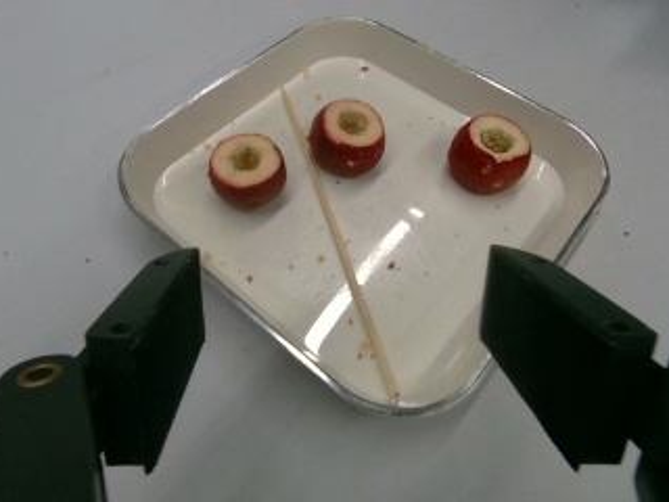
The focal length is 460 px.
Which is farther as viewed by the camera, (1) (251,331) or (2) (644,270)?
(2) (644,270)

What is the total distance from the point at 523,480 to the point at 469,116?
15.2cm

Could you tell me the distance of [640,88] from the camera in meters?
0.242

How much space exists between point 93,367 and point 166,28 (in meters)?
0.231

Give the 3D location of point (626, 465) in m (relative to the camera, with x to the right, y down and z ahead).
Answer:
(0.088, 0.065, 0.145)

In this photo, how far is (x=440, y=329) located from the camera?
159mm

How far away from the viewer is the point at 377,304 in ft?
0.531

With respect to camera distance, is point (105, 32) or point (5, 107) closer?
point (5, 107)

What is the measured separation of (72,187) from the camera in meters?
0.180

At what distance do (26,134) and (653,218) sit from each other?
0.273m

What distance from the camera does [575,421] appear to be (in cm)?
7.6

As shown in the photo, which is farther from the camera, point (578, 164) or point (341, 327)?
point (578, 164)

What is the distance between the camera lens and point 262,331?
0.509 feet

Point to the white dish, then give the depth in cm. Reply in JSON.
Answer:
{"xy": [166, 157], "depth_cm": 18.3}

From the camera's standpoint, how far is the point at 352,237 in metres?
0.175

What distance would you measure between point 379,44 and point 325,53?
2.7 cm

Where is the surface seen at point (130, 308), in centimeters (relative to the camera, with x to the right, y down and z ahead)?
(-3.4, 1.0, 7.2)

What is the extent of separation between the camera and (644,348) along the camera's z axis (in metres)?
0.068
